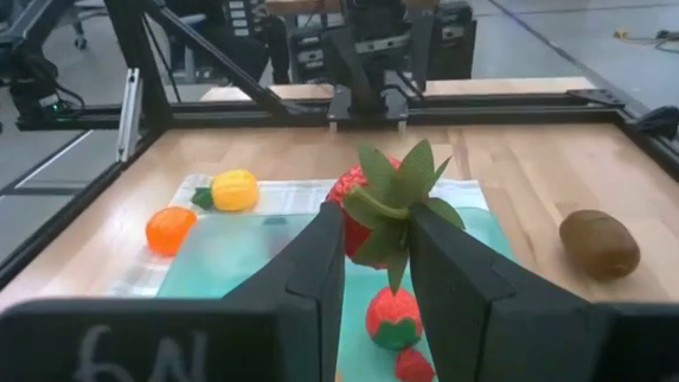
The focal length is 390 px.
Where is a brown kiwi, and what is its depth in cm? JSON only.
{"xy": [601, 246], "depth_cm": 31.9}
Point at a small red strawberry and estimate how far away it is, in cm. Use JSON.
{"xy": [416, 364], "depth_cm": 26.1}
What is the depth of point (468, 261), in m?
0.07
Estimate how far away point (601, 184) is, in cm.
44.8
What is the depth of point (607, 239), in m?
0.32
